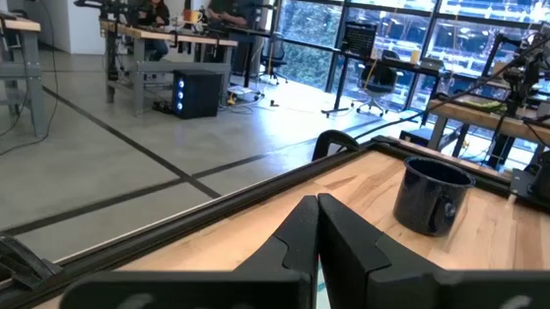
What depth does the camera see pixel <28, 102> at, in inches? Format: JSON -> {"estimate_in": 98.9}
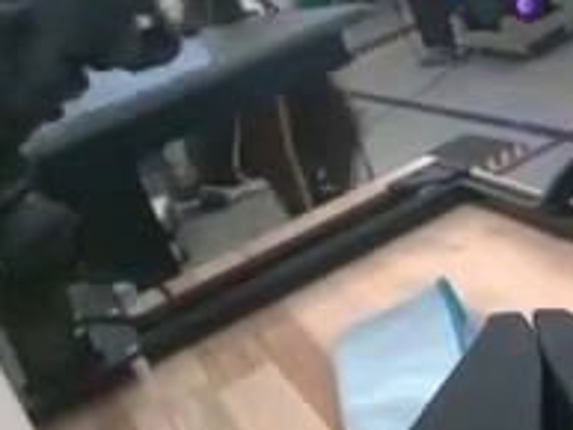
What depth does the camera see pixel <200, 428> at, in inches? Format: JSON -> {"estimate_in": 26.1}
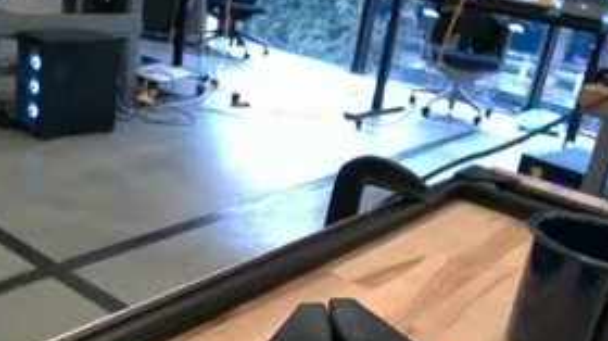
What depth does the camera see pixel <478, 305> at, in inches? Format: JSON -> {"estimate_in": 22.5}
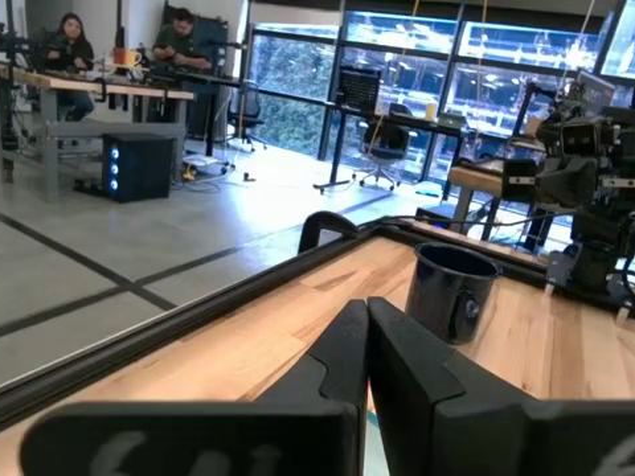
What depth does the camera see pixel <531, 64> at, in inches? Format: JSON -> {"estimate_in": 162.8}
